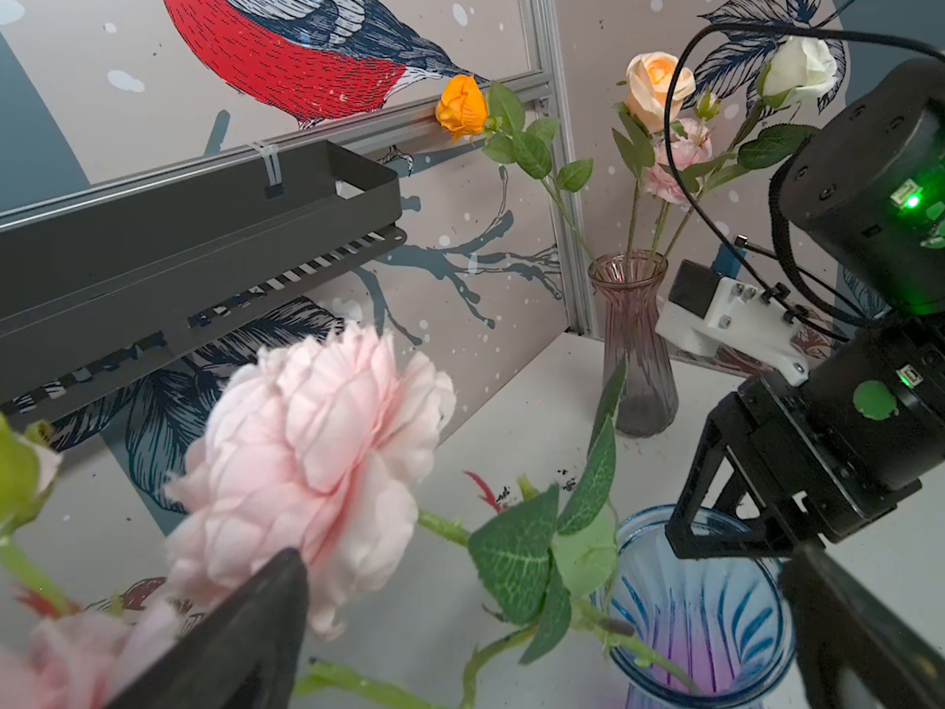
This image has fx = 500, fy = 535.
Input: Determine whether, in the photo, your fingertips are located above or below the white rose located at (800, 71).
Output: In the photo, the fingertips are below the white rose located at (800, 71).
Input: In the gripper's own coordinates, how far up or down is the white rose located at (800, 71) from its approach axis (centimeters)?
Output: It's 5.1 centimeters up in the gripper's frame.
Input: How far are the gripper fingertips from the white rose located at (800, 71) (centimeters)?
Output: I'd put it at 42.5 centimeters.
